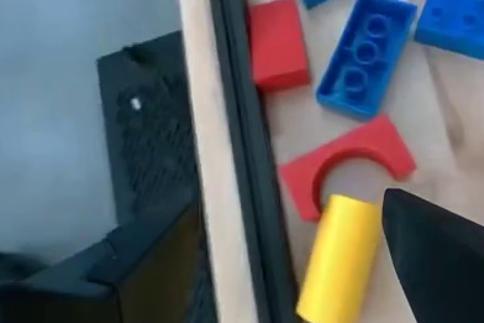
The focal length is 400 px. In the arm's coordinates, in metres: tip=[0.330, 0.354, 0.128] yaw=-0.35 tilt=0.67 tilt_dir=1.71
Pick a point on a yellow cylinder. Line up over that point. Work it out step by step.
Yellow cylinder: at (335, 260)
Going straight down, the gripper lands at: (341, 212)
Gap right in the image ≈ -0.004 m
Gap up in the image ≈ -0.022 m
Image right, in the arm's axes = (cos(yaw), sin(yaw)) = (cos(-0.35), sin(-0.35)) = (0.939, -0.343)
Image up, in the arm's axes = (-sin(yaw), cos(yaw)) = (0.343, 0.939)
Move = gap right · image right + gap up · image up = -0.004 · (0.939, -0.343) + (-0.022) · (0.343, 0.939) = (-0.011, -0.019) m
Target = tip + move = (0.330, 0.354) + (-0.011, -0.019) = (0.319, 0.335) m
Distance to move = √((-0.011)² + (-0.019)²) = 0.022 m
Lined up before moving (within 0.02 m)? 0.022 ≥ 0.02, so no
